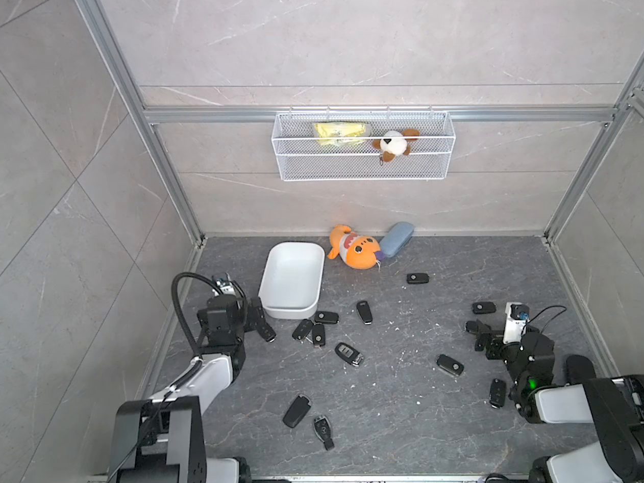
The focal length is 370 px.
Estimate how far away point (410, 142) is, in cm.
87.0
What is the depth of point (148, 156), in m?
1.003
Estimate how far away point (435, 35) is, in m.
0.807
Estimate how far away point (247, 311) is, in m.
0.829
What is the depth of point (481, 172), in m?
1.077
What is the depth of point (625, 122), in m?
0.939
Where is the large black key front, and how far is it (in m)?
(298, 409), 0.867 m
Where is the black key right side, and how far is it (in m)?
(483, 307), 1.045 m
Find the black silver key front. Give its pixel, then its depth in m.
(322, 427), 0.835 m
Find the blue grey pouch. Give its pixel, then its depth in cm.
(398, 235), 119.5 cm
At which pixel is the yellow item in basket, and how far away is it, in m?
(327, 133), 0.859 m
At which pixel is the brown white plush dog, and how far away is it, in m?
(393, 143), 0.873 m
